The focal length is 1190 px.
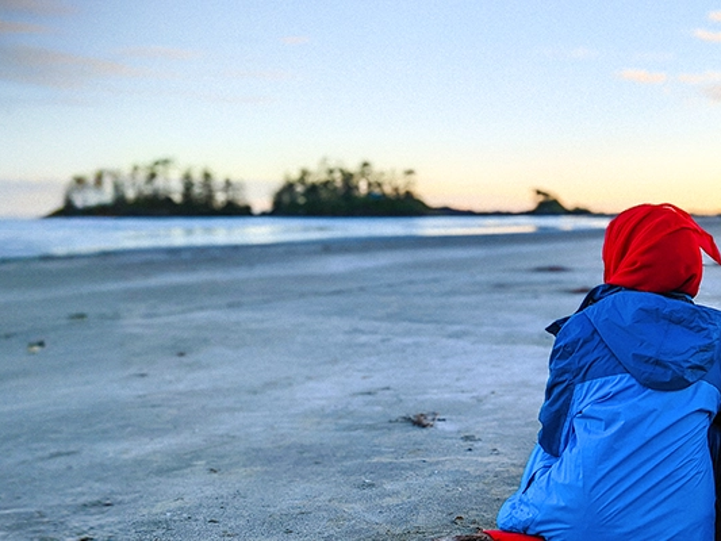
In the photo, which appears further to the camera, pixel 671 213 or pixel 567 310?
pixel 567 310

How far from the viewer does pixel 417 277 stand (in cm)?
1413

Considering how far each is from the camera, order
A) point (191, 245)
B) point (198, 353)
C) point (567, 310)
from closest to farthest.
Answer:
point (198, 353) → point (567, 310) → point (191, 245)

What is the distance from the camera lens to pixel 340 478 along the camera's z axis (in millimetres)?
4064

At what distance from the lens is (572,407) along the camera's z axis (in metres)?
2.49

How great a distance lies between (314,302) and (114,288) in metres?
3.60

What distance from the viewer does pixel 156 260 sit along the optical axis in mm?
20835

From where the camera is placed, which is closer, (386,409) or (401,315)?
(386,409)

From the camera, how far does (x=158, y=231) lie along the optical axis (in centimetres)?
4337

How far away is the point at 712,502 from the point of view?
2492mm

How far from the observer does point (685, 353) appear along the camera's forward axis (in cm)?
231

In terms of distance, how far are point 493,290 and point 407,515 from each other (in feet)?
27.5

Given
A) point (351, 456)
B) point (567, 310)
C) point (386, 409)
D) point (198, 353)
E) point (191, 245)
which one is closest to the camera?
point (351, 456)

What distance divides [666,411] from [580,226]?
51.4 m

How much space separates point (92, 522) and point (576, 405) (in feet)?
5.72

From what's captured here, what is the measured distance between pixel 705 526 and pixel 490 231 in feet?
126

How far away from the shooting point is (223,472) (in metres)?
4.24

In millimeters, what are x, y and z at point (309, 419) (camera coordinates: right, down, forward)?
(-199, 639, 5193)

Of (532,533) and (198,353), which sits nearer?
(532,533)

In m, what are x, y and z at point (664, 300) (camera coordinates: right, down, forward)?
(0.62, 0.06, 2.35)

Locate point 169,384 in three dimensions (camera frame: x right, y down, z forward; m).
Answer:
(-0.96, 0.59, 6.39)

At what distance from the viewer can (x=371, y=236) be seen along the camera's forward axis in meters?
35.6

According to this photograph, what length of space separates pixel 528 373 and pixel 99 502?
9.53 ft
